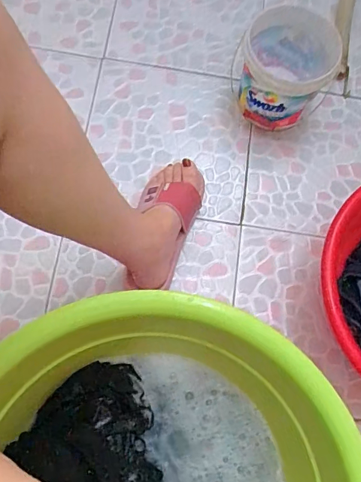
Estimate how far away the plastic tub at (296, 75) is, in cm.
73.1
